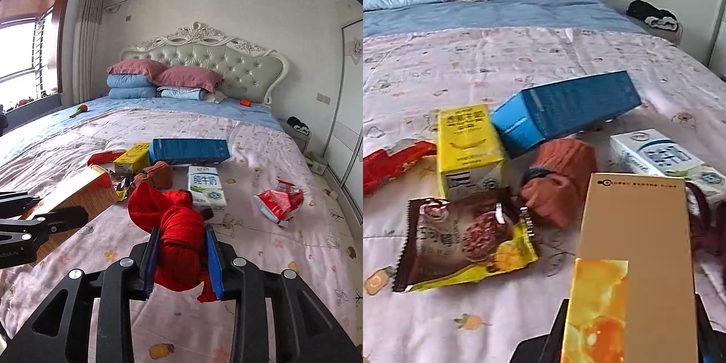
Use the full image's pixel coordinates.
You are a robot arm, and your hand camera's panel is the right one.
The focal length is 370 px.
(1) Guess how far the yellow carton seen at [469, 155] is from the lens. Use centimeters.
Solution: 26.3 centimetres
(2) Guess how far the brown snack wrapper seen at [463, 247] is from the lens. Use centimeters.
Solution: 23.4 centimetres
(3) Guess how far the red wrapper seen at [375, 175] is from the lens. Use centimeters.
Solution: 28.5 centimetres
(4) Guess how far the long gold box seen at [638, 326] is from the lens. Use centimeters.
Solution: 8.4 centimetres
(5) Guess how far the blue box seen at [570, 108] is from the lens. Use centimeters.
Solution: 31.6 centimetres
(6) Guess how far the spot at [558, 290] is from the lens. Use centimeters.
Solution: 21.4 centimetres
